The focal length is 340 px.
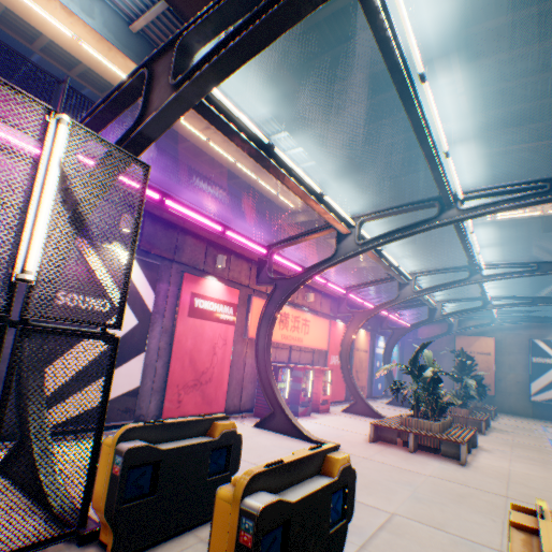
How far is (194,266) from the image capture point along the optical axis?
10.9m

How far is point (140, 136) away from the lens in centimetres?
526

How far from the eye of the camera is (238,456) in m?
5.26

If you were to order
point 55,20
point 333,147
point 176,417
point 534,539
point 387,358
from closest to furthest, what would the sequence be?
point 534,539 < point 176,417 < point 55,20 < point 333,147 < point 387,358

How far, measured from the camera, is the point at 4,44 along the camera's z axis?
7491 mm

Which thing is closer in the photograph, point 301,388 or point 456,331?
point 301,388

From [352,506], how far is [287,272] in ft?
37.1

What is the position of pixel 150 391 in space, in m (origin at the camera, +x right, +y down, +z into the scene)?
(-3.53, 3.26, 9.33)

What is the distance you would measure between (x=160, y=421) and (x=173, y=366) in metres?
5.77

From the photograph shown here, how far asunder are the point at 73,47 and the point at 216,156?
866 cm

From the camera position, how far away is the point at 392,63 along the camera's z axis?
17.2 ft

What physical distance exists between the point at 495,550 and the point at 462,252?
29.1 m

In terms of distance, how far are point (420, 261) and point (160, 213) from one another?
91.4ft

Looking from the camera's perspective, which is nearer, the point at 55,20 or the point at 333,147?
the point at 55,20

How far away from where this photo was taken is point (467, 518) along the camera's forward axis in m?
5.94

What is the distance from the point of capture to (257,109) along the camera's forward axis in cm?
1935

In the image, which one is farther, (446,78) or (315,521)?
(446,78)

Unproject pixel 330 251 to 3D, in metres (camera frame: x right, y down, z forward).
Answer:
(6.40, -2.77, 41.83)

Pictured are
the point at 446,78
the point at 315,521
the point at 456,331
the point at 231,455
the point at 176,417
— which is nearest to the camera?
the point at 315,521

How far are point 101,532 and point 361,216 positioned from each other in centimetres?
971

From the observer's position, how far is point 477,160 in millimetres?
21753

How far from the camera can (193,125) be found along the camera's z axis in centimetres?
1857

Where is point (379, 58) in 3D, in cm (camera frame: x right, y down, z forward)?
(452, -955, 1593)
